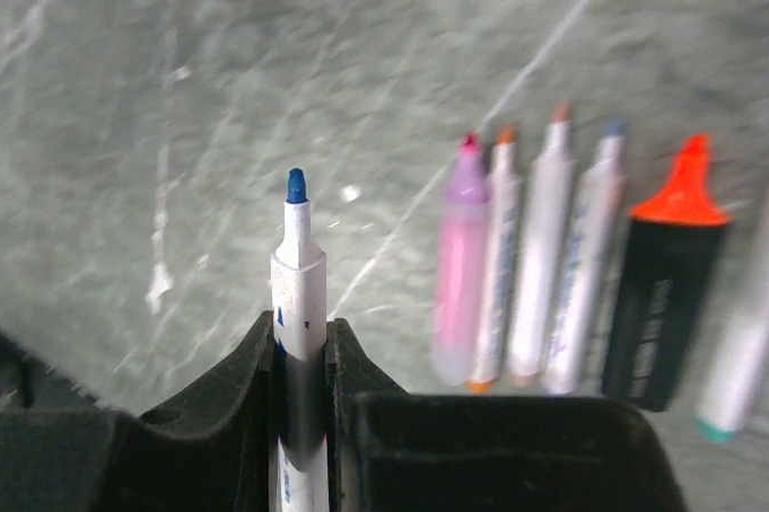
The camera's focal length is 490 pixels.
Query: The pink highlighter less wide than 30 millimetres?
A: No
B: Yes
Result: B
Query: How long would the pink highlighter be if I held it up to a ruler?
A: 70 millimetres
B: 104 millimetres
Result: B
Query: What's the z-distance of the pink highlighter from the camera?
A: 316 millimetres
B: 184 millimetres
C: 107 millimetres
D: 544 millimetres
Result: B
